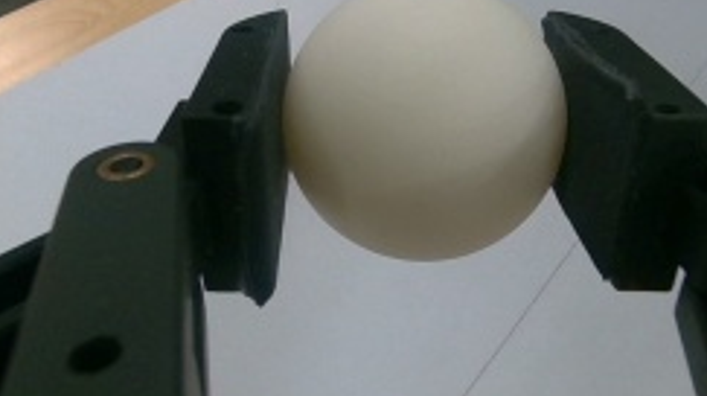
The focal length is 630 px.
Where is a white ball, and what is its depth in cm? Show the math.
Position in the image: (423, 94)
Edges: (286, 119), (565, 119)
Size in the image = 565 - 286 = 279 px
True size: about 4.5 cm
Depth = focal length * true size / size in the image = 630 * 4.5 / 279 = 10.2 cm
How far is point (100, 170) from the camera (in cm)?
7.5
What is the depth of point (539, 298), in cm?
28.7
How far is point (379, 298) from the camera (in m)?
0.28
